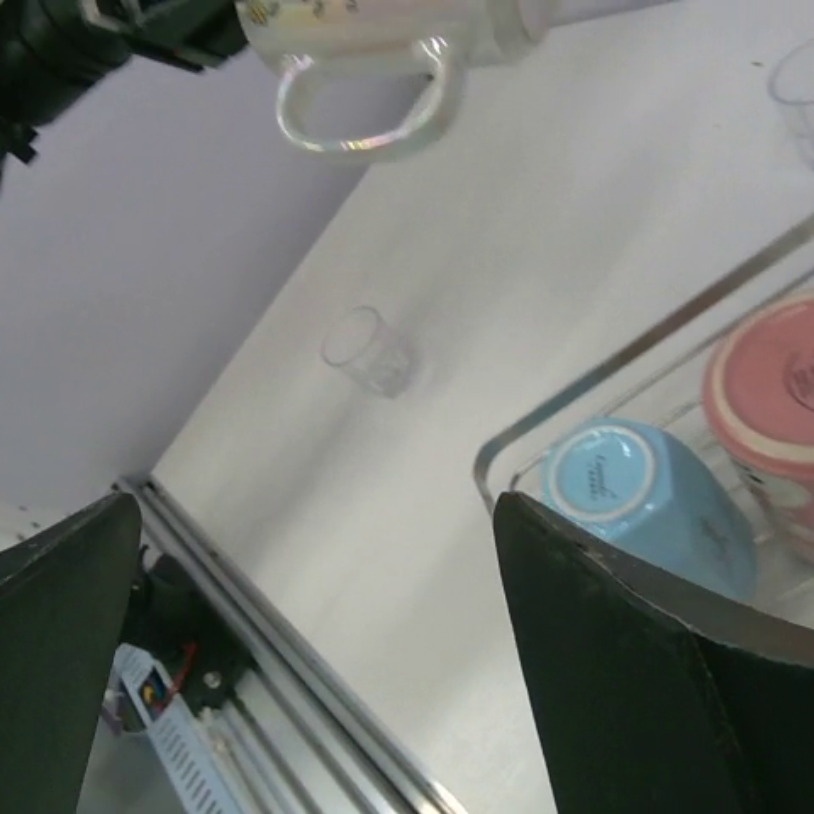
Scanning this photo from bottom to top, which of the held mug at (x=367, y=41) or the pink cup at (x=799, y=399) do you reach last? the held mug
Which vertical edge of the frame is not the closest one to the pink cup at (x=799, y=399), right or left? left
Of the gripper's left or right sides in the wrist camera view, which one lacks the pink cup at (x=799, y=399)? left
Which way would a fan aimed from the held mug at (x=367, y=41) at the blue cup at (x=630, y=492) push the air, right or left as seen by the camera? right
If this photo were mirrored by mistake, on which side of the blue cup at (x=630, y=492) would the held mug at (x=367, y=41) appear, right or left? right
Using the usual image convention with the origin at the top-left corner, which has a smaller row index: the held mug at (x=367, y=41) or the pink cup at (x=799, y=399)? the held mug
